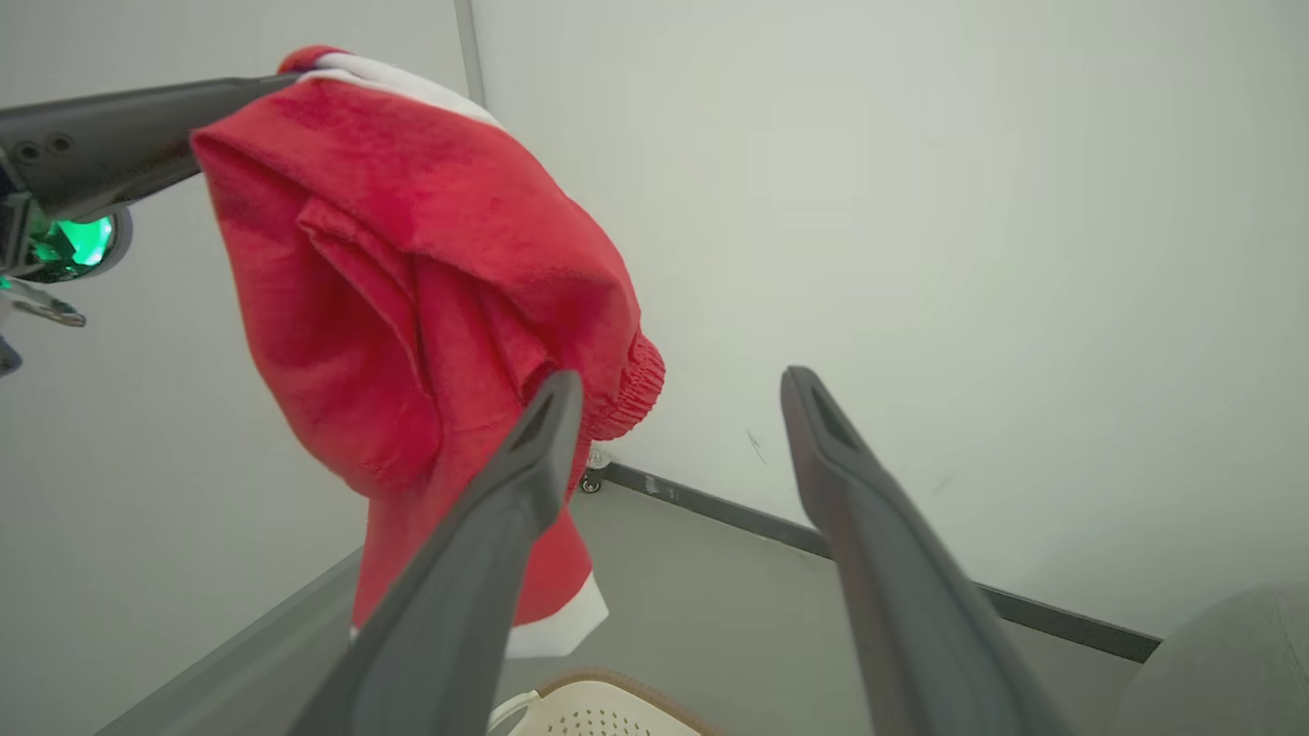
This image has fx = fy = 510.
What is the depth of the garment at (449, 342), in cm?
14.3
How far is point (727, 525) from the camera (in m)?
0.911
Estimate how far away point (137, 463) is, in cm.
52.3
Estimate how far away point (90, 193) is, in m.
0.113
